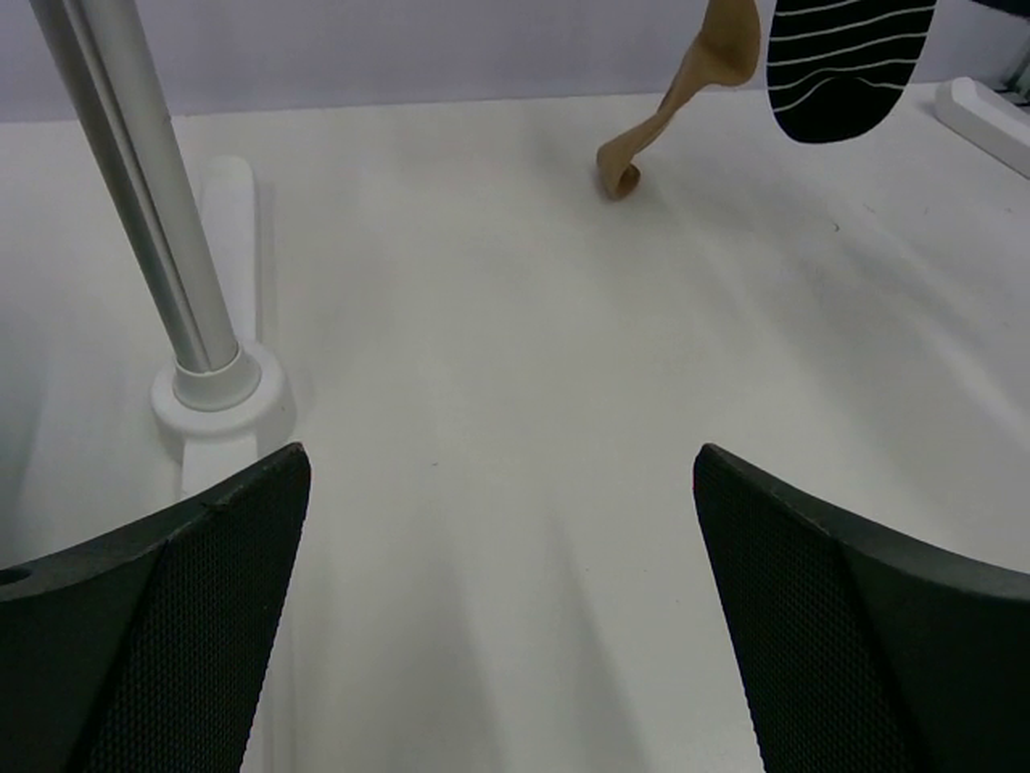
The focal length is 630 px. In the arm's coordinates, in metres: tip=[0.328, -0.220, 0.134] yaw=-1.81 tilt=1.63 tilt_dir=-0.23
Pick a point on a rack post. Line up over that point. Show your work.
Rack post: at (161, 242)
Spot straight below the gripper: (484, 653)
Gap right in the image ~ -0.112 m
Gap up in the image ~ 0.089 m
Image right, in the arm's axes = (cos(yaw), sin(yaw)) = (cos(-1.81), sin(-1.81)) = (-0.237, -0.972)
Image up, in the arm's axes = (-sin(yaw), cos(yaw)) = (0.972, -0.237)
Move = gap right * image right + gap up * image up = -0.112 * (-0.237, -0.972) + 0.089 * (0.972, -0.237) = (0.113, 0.088) m
New position = tip + move = (0.328, -0.220) + (0.113, 0.088) = (0.441, -0.132) m
Distance to move = sqrt(0.113**2 + 0.088**2) = 0.143 m
Already lined up (within 0.02 m)? 0.143 >= 0.02, so no
